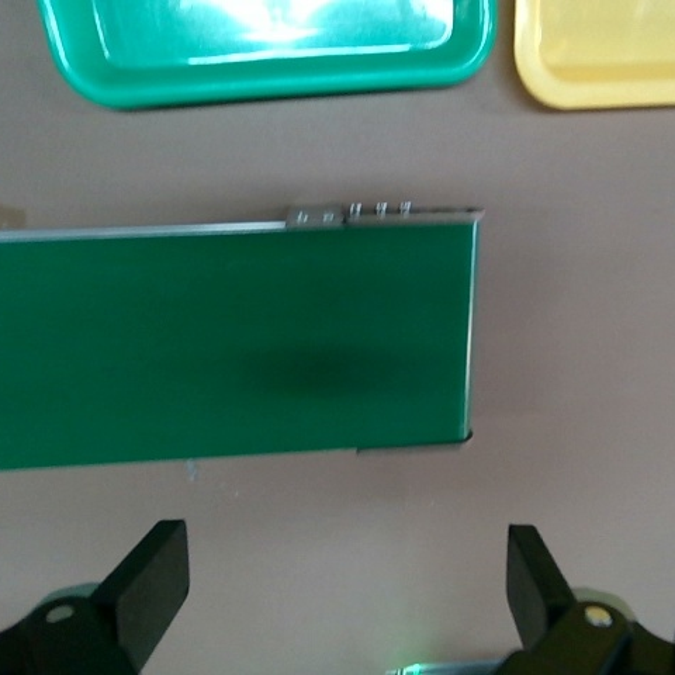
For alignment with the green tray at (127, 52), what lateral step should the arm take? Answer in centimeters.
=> 14.5 left
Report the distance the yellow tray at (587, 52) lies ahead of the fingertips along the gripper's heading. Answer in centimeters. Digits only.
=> 20.8
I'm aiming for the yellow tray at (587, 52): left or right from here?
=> right
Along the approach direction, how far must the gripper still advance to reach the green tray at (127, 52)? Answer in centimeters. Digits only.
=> 18.7
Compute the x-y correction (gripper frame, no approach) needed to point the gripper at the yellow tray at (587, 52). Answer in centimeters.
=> 14.0 right; 22.2 up
